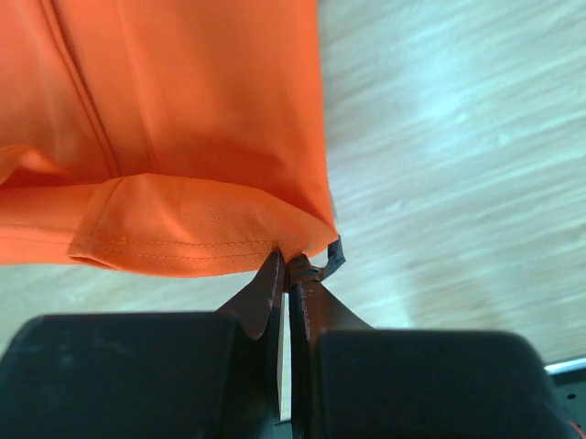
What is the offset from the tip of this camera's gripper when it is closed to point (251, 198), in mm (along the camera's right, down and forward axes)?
(-17, -27, 17)

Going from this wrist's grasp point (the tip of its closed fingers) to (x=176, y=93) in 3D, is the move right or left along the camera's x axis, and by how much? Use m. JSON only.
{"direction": "left", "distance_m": 0.060}

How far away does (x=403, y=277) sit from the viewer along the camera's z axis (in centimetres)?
24.3

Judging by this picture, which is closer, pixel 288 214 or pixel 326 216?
pixel 288 214

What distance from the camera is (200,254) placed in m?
0.17

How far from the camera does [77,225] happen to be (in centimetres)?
17.7

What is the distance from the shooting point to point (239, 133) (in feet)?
0.64

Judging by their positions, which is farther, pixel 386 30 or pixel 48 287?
pixel 48 287

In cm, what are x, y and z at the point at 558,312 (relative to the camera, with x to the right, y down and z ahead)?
(18.5, 6.5, 24.8)

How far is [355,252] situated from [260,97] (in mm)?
114

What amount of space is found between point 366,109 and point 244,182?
7.8 centimetres

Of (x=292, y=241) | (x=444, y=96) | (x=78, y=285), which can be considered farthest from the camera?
(x=78, y=285)

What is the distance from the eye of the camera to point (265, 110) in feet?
0.62

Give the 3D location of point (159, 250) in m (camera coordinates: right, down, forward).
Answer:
(-0.065, 0.015, 0.173)

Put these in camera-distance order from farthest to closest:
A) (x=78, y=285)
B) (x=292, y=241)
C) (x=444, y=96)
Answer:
(x=78, y=285) → (x=444, y=96) → (x=292, y=241)

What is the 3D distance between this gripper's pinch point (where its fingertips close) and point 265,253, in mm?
19

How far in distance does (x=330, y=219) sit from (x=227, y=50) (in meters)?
0.10

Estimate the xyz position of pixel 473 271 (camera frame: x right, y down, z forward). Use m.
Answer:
(0.119, 0.035, 0.237)

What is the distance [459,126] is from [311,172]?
0.275 feet

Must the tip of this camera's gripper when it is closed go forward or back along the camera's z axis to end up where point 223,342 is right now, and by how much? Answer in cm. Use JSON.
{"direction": "back", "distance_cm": 11.6}

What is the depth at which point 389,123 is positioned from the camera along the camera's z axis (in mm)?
195

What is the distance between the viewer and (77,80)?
0.628 feet

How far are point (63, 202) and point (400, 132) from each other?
0.18m

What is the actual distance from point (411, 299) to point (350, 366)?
23.7cm

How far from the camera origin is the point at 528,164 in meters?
0.20

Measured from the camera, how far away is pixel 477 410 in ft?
0.10
